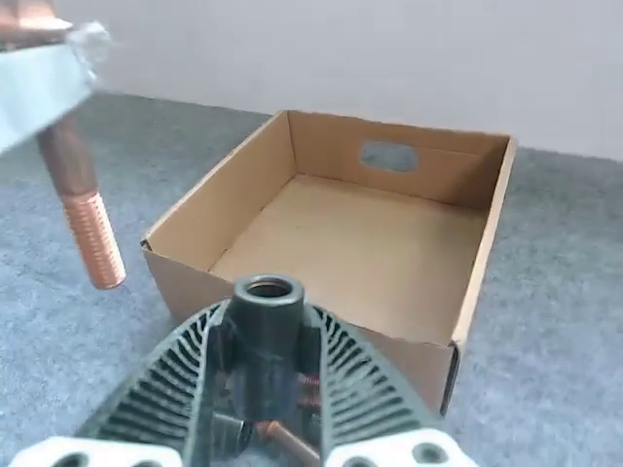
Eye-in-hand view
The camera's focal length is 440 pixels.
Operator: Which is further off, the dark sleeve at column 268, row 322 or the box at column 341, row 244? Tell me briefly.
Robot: That would be the box.
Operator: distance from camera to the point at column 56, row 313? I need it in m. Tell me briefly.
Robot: The camera is 0.322 m from the point at column 56, row 313.
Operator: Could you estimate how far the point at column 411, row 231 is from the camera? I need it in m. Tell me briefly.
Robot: Close to 0.341 m.
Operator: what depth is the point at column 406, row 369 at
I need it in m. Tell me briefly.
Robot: Roughly 0.205 m from the viewpoint.
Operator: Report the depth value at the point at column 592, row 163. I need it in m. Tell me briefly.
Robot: It's roughly 0.379 m from the lens.
